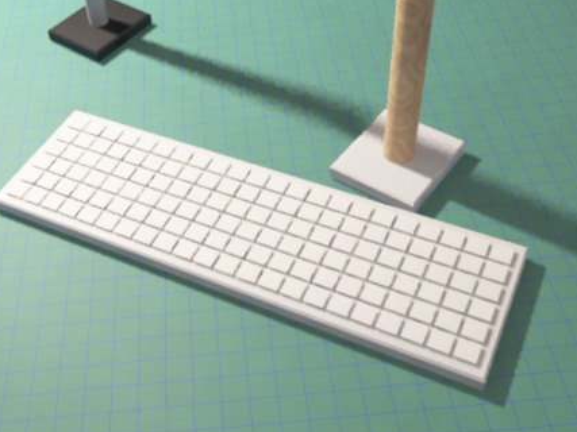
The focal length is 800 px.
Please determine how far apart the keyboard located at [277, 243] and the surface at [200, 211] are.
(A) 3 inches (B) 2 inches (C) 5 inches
A
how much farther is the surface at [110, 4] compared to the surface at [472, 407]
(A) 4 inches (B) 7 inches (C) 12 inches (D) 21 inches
C
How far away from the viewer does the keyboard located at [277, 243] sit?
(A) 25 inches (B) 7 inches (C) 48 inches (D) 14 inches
A
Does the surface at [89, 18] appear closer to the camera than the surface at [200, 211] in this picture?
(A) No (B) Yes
A
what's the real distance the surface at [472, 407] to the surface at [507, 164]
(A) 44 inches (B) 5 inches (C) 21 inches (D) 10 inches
D
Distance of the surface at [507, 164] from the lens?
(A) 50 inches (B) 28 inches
B
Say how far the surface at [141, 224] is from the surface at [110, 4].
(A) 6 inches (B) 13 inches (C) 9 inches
B
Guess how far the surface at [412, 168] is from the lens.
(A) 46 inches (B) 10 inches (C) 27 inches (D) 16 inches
C
